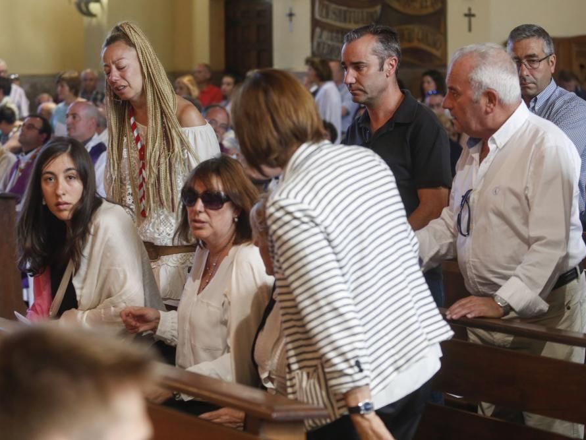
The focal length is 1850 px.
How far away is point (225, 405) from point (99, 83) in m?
26.2

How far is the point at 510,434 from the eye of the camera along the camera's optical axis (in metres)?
6.14

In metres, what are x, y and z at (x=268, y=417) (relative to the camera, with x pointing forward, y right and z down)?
(4.26, -0.06, 0.46)

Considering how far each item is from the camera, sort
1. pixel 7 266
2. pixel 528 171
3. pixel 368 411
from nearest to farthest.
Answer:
pixel 368 411, pixel 528 171, pixel 7 266

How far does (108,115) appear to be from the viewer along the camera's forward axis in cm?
786

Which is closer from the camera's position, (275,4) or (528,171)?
(528,171)

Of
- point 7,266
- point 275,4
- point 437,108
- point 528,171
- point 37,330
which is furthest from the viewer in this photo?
point 275,4

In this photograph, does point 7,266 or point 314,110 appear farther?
point 7,266

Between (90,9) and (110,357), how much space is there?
95.7 feet

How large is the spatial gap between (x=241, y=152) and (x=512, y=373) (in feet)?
5.94

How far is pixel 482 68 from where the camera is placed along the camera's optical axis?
20.2 ft

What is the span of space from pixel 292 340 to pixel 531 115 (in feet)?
6.60

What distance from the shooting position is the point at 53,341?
7.62 feet

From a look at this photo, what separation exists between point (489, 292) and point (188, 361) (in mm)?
1062

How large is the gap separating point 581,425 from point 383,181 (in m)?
2.33

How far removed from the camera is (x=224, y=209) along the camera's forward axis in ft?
20.2

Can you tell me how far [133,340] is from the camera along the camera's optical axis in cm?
673

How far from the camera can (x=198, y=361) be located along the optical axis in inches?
240

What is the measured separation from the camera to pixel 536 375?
5.92m

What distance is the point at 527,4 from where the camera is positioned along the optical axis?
1000 inches

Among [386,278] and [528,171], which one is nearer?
[386,278]

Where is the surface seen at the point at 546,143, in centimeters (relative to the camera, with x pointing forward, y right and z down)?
(604, 83, -25)

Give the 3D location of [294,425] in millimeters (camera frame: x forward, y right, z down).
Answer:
(4430, 3, 491)
